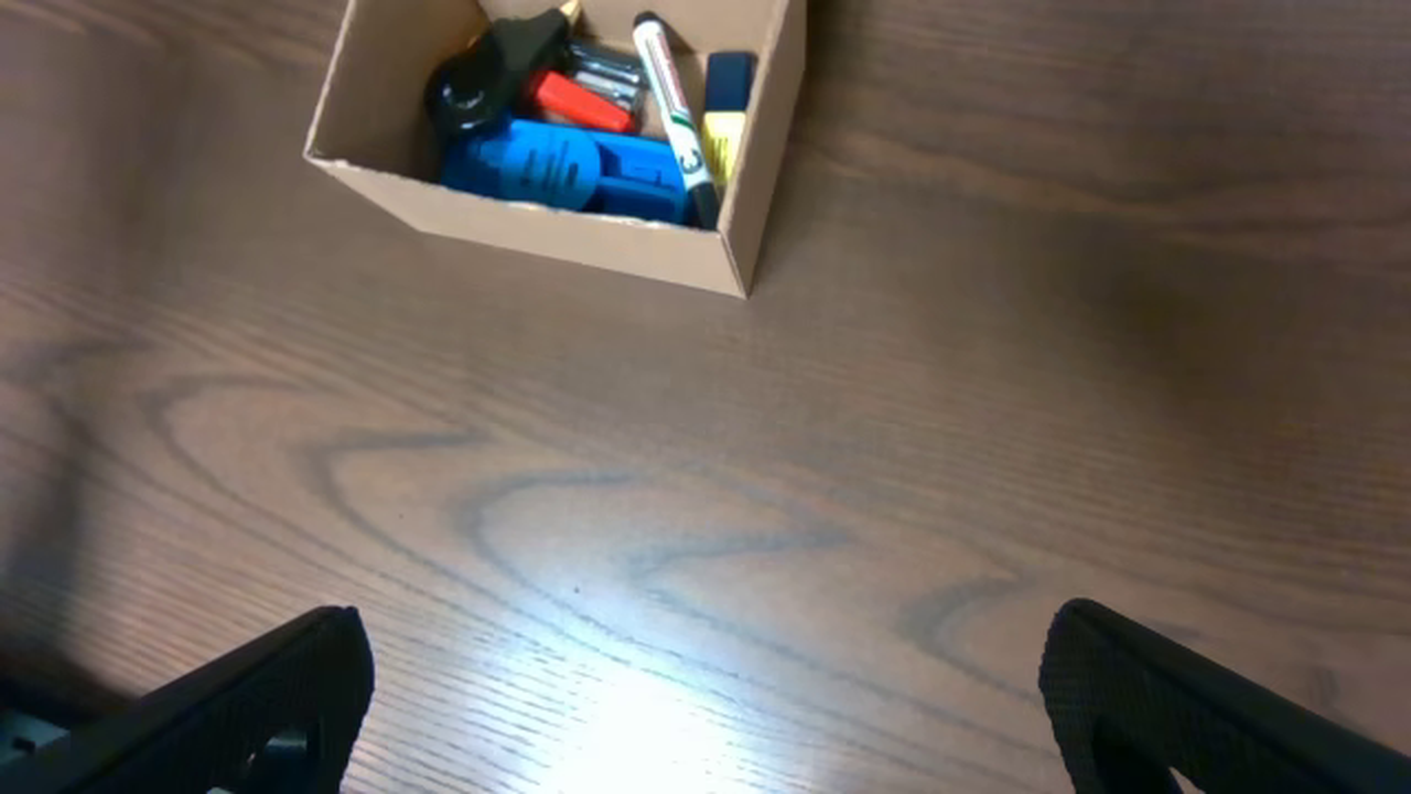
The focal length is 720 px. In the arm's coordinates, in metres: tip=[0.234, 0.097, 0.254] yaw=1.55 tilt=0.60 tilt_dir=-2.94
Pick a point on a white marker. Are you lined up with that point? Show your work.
White marker: at (644, 40)
Spot straight below the gripper: (780, 545)
Gap right in the picture: about -0.064 m
Gap up in the picture: about 0.252 m
Picture right, in the arm's axes = (cos(yaw), sin(yaw)) = (cos(1.55), sin(1.55)) = (0.021, 1.000)
Picture up, in the arm's axes = (-sin(yaw), cos(yaw)) = (-1.000, 0.021)
Move = gap right * picture right + gap up * picture up = -0.064 * (0.021, 1.000) + 0.252 * (-1.000, 0.021) = (-0.253, -0.059) m
New position = tip + move = (0.234, 0.097) + (-0.253, -0.059) = (-0.019, 0.038) m
Length of the move = sqrt((-0.253)^2 + (-0.059)^2) = 0.260 m
Lined up (within 0.02 m)? 0.260 >= 0.02, so no
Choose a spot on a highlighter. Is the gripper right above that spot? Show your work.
Highlighter: at (733, 65)
Spot straight below the gripper: (780, 545)
Gap right in the picture: about -0.021 m
Gap up in the picture: about 0.247 m
Picture right, in the arm's axes = (cos(yaw), sin(yaw)) = (cos(1.55), sin(1.55)) = (0.021, 1.000)
Picture up, in the arm's axes = (-sin(yaw), cos(yaw)) = (-1.000, 0.021)
Move = gap right * picture right + gap up * picture up = -0.021 * (0.021, 1.000) + 0.247 * (-1.000, 0.021) = (-0.247, -0.016) m
New position = tip + move = (0.234, 0.097) + (-0.247, -0.016) = (-0.013, 0.081) m
Length of the move = sqrt((-0.247)^2 + (-0.016)^2) = 0.248 m
Lined up (within 0.02 m)? 0.248 >= 0.02, so no
